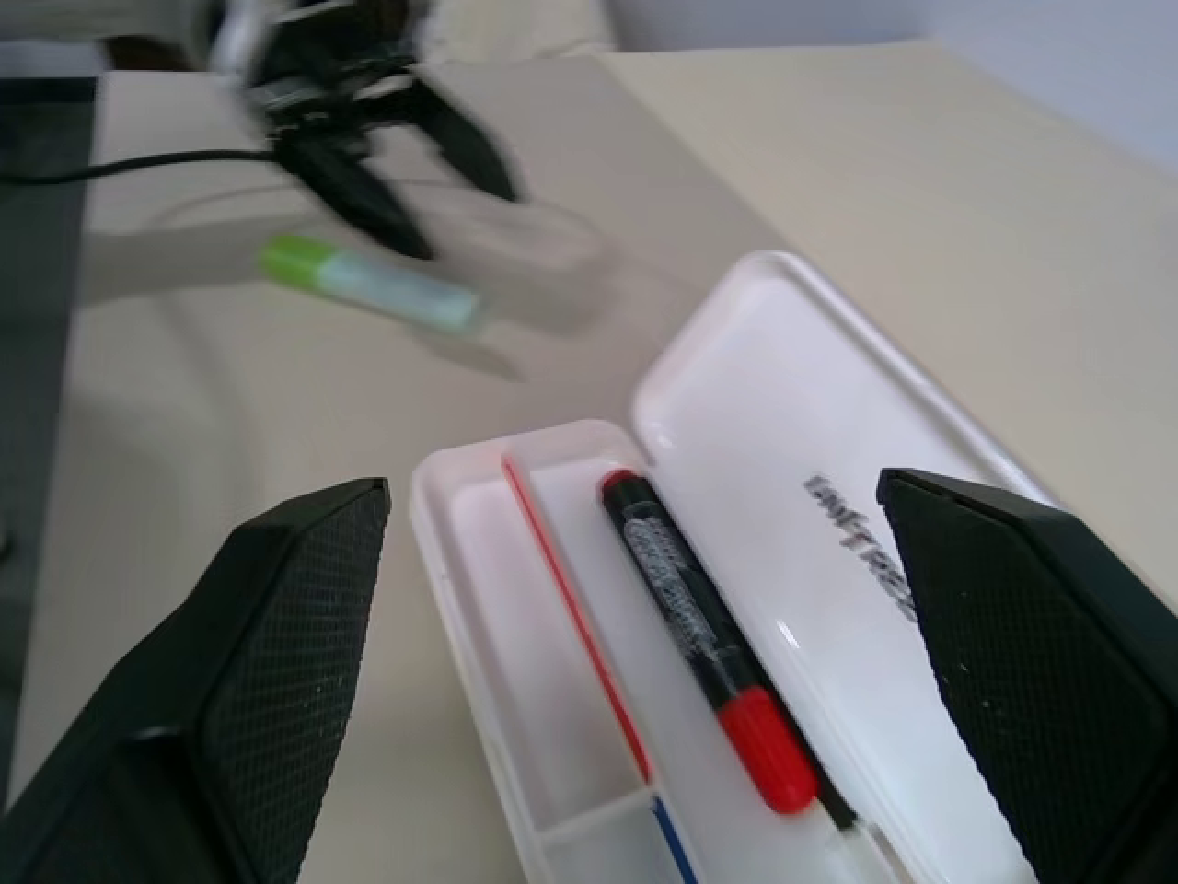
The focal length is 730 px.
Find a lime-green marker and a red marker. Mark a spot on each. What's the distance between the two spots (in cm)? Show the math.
Lime-green marker: at (300, 262), depth ≈ 33.1 cm
Red marker: at (709, 639), depth ≈ 22.1 cm
Gap in the image plane ≈ 21.9 cm
Depth gap = 33.1 - 22.1 = 11.0 cm
Total distance = √(gap in the image plane² + depth gap²) = √(21.9² + 11.0²) = 24.5 cm
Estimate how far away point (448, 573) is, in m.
0.23
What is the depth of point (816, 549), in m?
0.23
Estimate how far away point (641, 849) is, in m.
0.18
